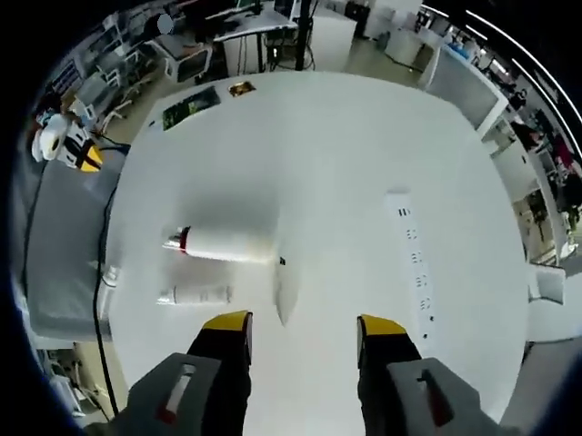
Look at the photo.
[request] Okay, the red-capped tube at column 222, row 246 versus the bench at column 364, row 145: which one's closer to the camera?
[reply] red-capped tube
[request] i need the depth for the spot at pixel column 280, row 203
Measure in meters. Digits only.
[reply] 0.290
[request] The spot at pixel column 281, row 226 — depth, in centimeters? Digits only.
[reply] 27.9
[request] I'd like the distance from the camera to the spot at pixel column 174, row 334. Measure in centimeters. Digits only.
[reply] 21.1
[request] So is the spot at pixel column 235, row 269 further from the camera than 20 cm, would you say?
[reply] yes
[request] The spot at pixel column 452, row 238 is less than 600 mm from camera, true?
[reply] yes
